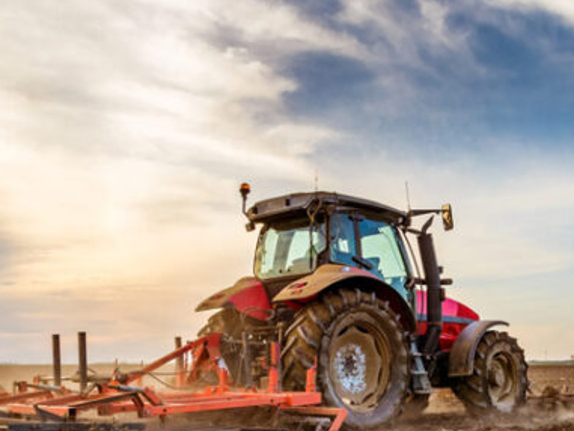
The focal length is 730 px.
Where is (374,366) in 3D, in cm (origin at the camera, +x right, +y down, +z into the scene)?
(96, 166, 785)

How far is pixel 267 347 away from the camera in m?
7.54

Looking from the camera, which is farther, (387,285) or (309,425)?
(387,285)

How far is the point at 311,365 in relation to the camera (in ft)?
22.7

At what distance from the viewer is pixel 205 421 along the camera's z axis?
21.7 ft

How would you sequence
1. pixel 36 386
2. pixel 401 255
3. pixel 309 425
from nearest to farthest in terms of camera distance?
pixel 309 425 → pixel 36 386 → pixel 401 255

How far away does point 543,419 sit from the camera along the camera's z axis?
9160mm

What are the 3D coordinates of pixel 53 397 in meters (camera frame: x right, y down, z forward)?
(-2.19, 1.72, 7.05)

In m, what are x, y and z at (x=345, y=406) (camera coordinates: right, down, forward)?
(0.60, 1.94, 7.33)

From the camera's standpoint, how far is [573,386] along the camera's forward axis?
676 inches

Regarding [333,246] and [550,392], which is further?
[550,392]

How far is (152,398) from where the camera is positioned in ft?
19.2

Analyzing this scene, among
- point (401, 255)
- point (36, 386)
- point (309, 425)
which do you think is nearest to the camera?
point (309, 425)

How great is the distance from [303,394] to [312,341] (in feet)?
2.09

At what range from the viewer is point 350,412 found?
23.9 feet

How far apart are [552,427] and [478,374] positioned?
120 centimetres

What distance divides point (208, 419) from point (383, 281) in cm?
243

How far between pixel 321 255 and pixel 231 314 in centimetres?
119

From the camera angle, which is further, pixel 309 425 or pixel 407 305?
pixel 407 305

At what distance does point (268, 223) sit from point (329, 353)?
2.31m

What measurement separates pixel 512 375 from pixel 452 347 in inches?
52.1

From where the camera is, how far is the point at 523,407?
383 inches

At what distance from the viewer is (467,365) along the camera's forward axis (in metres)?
8.79
